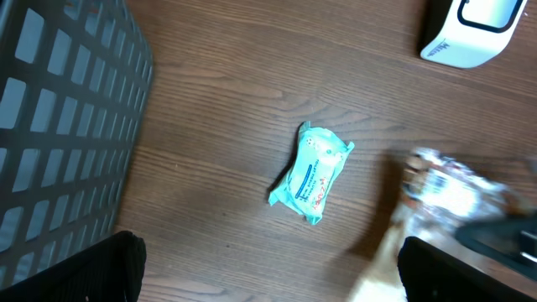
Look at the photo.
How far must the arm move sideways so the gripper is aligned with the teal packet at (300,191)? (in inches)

1.6 inches right

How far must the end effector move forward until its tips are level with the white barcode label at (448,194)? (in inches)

8.0 inches

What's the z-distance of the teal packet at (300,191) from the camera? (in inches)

13.9 inches

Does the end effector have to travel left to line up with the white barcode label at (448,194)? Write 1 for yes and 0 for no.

0

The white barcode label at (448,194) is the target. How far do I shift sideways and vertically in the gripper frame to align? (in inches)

8.5 inches right, 4.6 inches down

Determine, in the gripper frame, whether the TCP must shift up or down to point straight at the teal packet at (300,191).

down

